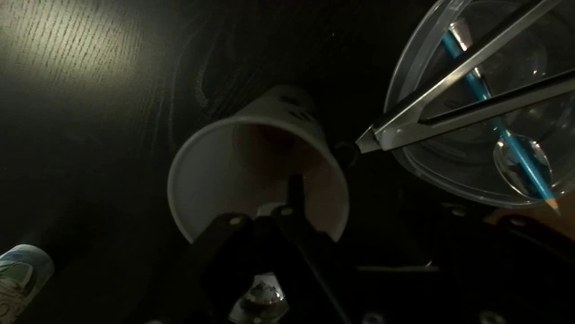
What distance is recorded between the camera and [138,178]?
379 mm

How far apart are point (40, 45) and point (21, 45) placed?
20mm

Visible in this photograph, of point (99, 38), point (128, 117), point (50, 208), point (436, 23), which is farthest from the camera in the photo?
point (50, 208)

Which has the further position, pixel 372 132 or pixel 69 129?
pixel 69 129

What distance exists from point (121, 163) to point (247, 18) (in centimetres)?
21.4

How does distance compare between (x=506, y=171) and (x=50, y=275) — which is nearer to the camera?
(x=506, y=171)

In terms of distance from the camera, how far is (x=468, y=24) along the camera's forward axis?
0.279 meters

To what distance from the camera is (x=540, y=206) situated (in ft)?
0.944

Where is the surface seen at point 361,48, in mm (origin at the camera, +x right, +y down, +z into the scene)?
(66, -104, 302)

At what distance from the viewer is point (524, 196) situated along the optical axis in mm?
270

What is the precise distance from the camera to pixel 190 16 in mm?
302

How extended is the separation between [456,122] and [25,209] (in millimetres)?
487

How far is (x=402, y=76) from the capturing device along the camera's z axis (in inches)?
8.83

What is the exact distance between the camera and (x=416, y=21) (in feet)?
0.947

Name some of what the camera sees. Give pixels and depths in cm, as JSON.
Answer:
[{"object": "blue pencil", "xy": [526, 162], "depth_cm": 26.7}]

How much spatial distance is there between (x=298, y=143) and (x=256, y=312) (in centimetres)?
19.2

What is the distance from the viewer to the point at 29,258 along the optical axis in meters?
0.419

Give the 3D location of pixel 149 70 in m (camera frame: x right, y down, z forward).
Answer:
(-0.138, -0.091, 0.326)
